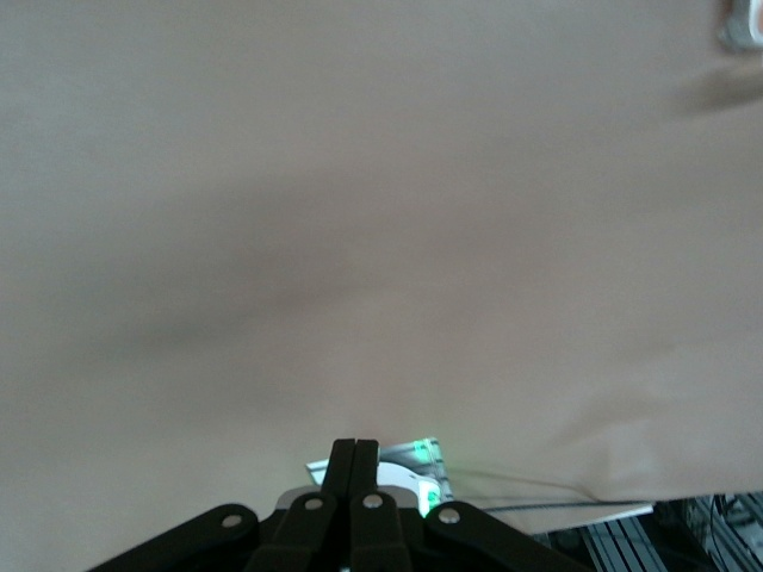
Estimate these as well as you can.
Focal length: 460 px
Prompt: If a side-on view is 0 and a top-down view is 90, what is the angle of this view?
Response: 64 deg

